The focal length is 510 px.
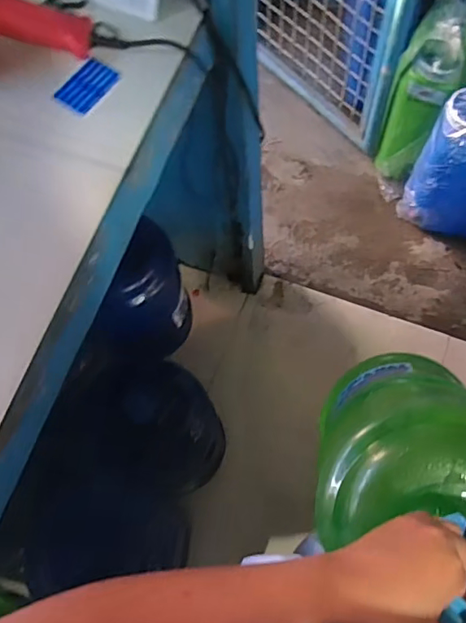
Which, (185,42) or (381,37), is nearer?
(185,42)

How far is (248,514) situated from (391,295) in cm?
79.5

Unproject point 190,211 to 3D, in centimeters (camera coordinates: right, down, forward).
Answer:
(-9.8, -24.1, 135.1)

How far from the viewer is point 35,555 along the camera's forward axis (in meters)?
0.972

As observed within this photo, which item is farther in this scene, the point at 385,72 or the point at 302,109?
the point at 302,109

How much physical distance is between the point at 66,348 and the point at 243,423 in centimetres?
92.9

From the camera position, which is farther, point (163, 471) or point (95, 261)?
point (163, 471)

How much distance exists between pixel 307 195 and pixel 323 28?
46.1cm

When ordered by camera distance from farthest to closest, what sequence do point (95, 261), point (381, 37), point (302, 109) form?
1. point (302, 109)
2. point (381, 37)
3. point (95, 261)

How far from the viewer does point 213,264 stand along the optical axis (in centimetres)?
147.4

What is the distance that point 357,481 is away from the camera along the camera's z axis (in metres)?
0.511

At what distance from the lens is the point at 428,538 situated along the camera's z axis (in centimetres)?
32.1

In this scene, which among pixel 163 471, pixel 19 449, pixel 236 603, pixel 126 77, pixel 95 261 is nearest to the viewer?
pixel 236 603

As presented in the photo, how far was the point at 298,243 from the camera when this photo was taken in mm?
1655

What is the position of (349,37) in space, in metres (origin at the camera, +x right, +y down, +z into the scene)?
(0.333, -0.746, 1.501)

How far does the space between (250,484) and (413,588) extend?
3.910ft

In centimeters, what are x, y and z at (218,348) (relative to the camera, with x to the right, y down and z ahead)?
(-3.7, 11.8, 152.0)

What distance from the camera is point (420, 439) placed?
1.612 ft

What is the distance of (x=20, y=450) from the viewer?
0.595 m

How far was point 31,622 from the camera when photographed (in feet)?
0.987

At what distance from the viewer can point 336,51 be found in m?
1.562

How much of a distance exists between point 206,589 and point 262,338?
1.216 metres

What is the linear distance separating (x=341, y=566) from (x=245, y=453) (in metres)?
1.187
